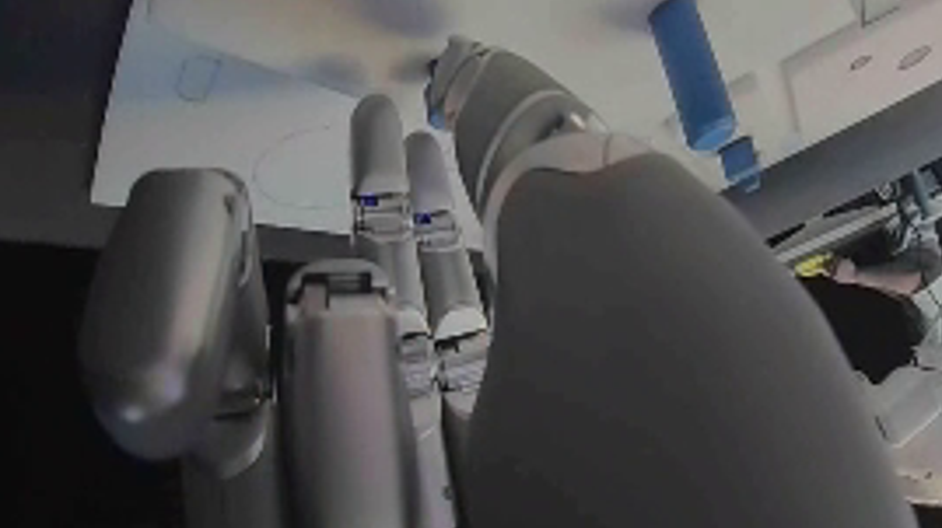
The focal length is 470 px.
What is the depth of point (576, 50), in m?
0.16
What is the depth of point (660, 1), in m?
0.14
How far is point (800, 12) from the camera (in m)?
0.17
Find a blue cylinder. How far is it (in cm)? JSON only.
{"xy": [688, 54], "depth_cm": 13.0}
